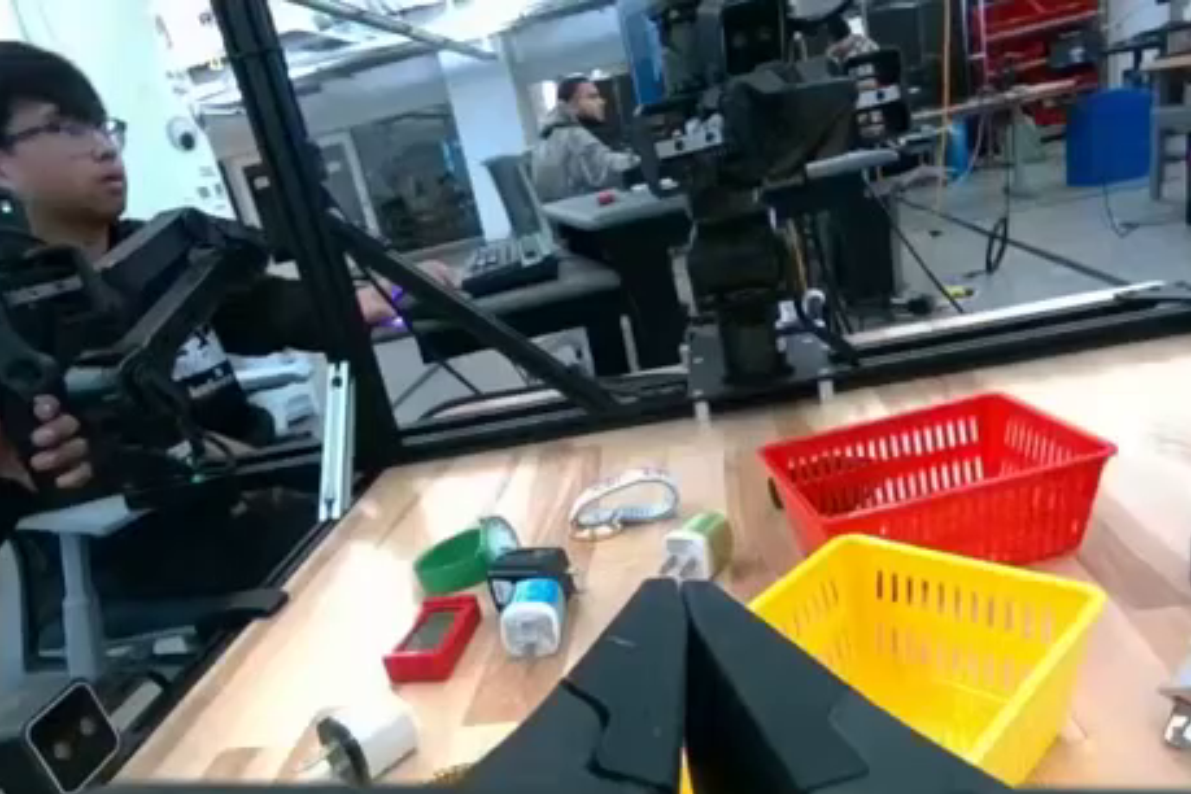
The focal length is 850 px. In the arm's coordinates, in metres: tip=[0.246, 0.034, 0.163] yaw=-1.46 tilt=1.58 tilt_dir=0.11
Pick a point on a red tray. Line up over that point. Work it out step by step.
Red tray: at (966, 507)
Spot straight below the gripper: below the image
Offset right in the image ≈ 0.138 m
Offset up in the image ≈ 0.276 m
Image right, in the arm's axes = (cos(yaw), sin(yaw)) = (cos(-1.46), sin(-1.46)) = (0.111, -0.994)
Image up, in the arm's axes = (-sin(yaw), cos(yaw)) = (0.994, 0.111)
Move = offset right × image right + offset up × image up = 0.138 × (0.111, -0.994) + 0.276 × (0.994, 0.111) = (0.290, -0.107) m
Target = tip + move = (0.246, 0.034) + (0.290, -0.107) = (0.536, -0.073) m
Distance to move = √(0.290² + (-0.107)²) = 0.309 m
Lined up to begin with (within 0.02 m)? 0.309 ≥ 0.02, so no
